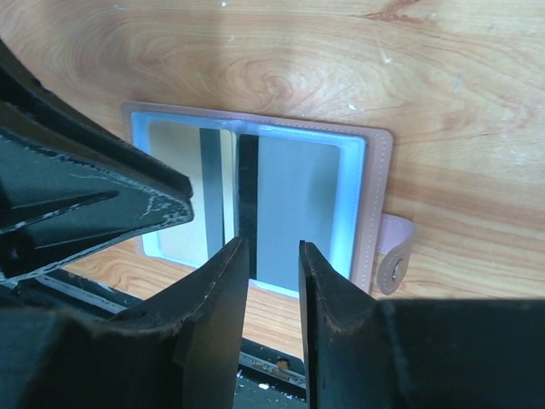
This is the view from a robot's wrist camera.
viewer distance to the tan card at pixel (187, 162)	21 centimeters
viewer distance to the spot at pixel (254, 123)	19 centimeters
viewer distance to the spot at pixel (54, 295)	33 centimeters
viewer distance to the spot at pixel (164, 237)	24 centimeters
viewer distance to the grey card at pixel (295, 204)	19 centimeters
